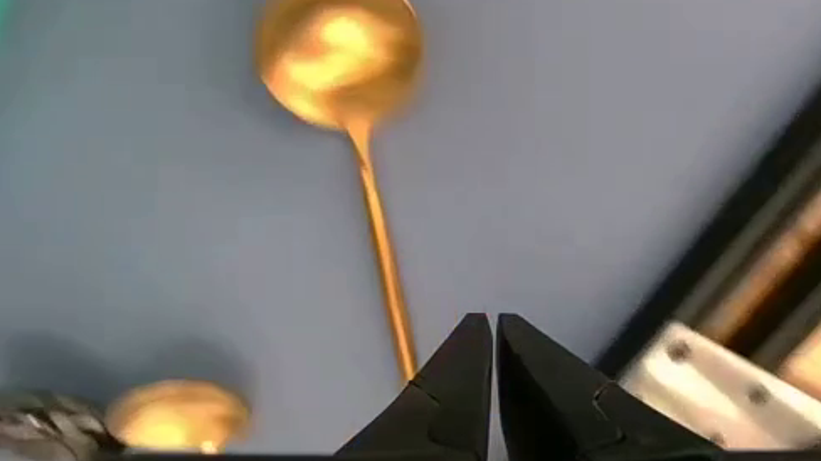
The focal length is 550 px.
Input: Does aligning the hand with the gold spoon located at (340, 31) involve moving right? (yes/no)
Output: no
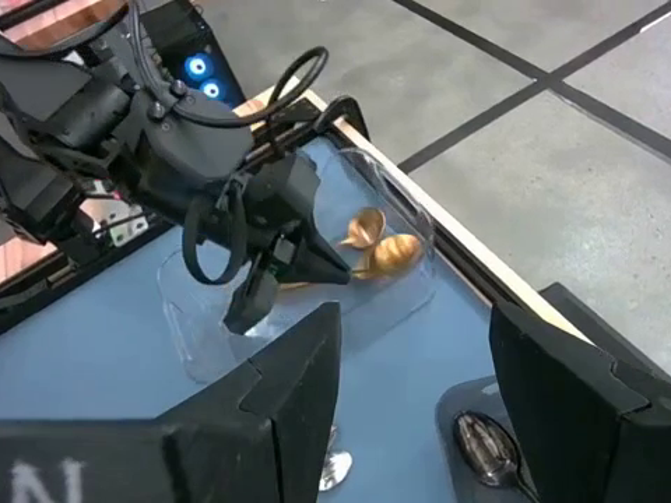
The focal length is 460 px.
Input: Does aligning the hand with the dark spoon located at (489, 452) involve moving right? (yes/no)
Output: yes
